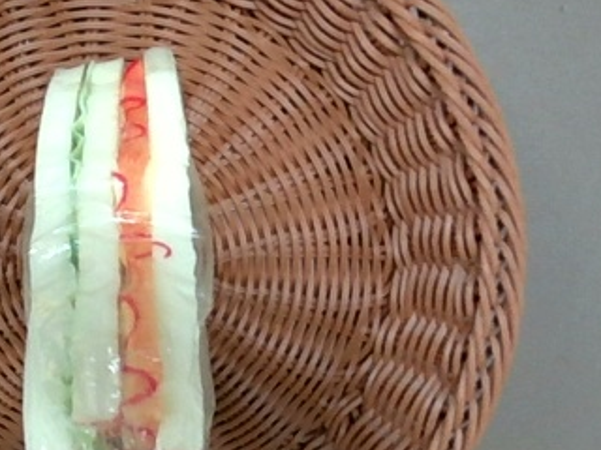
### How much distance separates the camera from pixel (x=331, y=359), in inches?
Estimated at 12.0 inches.

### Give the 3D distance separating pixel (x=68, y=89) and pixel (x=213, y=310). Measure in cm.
10.7 centimetres or so.

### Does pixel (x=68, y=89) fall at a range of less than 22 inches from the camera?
yes

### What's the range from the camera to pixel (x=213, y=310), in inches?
The camera is 11.7 inches from pixel (x=213, y=310).

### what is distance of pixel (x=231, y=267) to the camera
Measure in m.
Depth: 0.296 metres.

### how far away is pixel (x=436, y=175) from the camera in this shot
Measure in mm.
I'd say 271 millimetres.

